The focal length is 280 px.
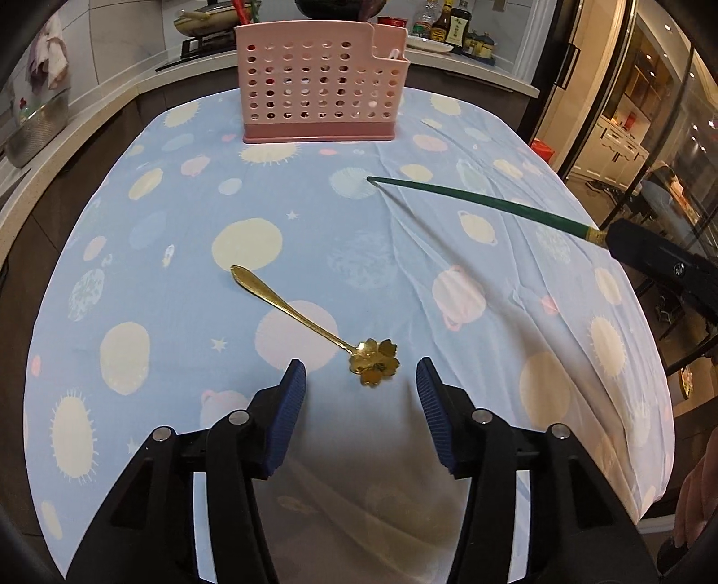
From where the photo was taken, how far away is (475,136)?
35.6 cm

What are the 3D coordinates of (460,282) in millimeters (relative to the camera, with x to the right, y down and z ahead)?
(73, -7, 192)

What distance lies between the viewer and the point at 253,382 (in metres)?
0.139

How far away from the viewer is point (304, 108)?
0.248m

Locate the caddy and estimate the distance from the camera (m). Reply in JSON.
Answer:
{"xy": [319, 81], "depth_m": 0.223}

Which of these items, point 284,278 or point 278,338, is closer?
point 278,338

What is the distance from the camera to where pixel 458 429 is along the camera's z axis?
0.223ft

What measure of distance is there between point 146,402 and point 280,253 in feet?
0.445

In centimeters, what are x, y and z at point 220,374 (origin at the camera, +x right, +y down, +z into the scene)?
(-7.9, 4.7, 13.8)

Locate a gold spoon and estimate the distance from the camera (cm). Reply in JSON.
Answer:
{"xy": [299, 315], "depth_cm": 16.4}

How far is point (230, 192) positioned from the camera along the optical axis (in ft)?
0.713

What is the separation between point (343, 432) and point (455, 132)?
0.411 m

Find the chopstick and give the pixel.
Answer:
(485, 202)

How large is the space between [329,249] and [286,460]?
0.139 metres

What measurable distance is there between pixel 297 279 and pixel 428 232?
0.110 meters

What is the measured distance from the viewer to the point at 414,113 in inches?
14.45

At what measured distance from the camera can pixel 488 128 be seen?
39.0 centimetres

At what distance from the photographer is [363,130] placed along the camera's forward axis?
28.7 cm

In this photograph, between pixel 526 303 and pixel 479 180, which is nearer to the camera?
pixel 526 303

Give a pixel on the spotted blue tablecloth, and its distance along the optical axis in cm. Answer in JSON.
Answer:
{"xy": [180, 225], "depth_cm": 19.2}

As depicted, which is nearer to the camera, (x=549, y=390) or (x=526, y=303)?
(x=549, y=390)
